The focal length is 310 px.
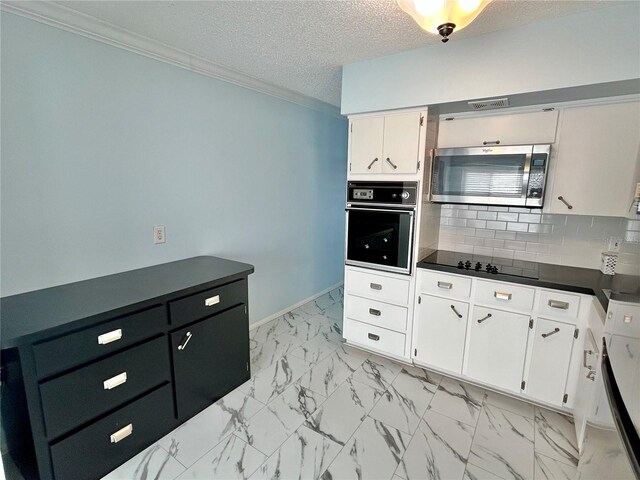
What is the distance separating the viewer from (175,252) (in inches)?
94.6

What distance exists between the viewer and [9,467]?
4.99 ft

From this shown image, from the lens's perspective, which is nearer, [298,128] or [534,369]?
[534,369]

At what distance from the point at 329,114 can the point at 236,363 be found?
2.97m

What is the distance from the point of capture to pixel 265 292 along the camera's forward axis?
10.7ft

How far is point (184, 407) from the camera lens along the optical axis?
6.26 ft

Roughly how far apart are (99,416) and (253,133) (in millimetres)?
2362

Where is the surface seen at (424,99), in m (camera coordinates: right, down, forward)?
(0.74, -1.00, 2.20)

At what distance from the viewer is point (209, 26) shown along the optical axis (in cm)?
187

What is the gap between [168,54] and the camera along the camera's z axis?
2170mm

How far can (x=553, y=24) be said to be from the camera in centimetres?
179

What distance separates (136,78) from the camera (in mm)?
2051

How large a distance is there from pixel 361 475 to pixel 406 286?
1.30 meters

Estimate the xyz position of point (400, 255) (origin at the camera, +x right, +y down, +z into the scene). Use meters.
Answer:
(0.63, 0.12, 2.44)

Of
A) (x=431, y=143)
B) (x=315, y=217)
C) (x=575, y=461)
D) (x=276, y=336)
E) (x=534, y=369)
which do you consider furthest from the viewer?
(x=315, y=217)

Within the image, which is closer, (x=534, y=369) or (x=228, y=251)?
(x=534, y=369)

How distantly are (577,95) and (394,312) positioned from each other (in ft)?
6.23

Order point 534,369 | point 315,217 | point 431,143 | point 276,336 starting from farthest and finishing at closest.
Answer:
point 315,217 > point 276,336 > point 431,143 > point 534,369

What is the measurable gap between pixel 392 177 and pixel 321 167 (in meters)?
1.49

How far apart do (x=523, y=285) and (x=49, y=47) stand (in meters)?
3.13

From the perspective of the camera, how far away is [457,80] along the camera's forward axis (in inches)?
81.7

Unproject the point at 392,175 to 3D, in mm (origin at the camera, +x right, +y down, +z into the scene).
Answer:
(570, -507, 2443)

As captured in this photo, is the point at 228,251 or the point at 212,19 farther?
the point at 228,251
